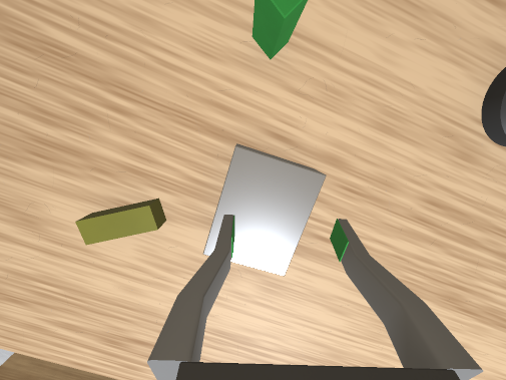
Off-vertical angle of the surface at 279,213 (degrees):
90
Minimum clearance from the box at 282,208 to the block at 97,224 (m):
0.051
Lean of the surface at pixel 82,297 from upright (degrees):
90
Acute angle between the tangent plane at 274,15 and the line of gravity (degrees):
0
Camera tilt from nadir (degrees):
15
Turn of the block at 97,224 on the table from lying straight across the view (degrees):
12
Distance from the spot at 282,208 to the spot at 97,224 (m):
0.184
